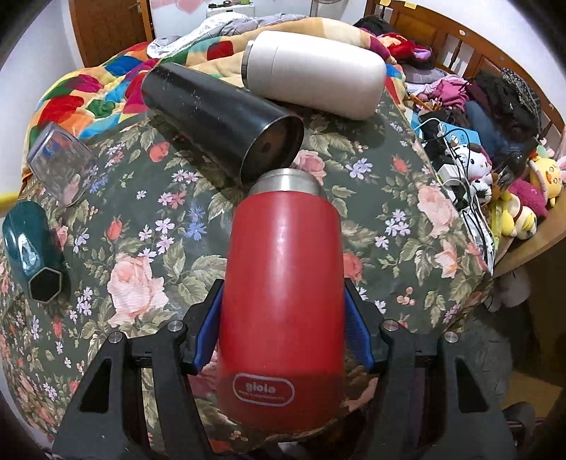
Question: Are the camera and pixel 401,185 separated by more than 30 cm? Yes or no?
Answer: No.

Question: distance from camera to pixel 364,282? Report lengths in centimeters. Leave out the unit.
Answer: 13.8

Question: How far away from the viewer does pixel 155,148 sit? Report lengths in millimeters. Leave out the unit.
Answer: 179

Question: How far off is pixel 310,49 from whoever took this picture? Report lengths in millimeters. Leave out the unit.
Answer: 147

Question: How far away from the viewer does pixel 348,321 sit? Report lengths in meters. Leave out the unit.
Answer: 0.090

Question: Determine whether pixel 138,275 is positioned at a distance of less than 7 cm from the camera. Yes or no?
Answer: No.

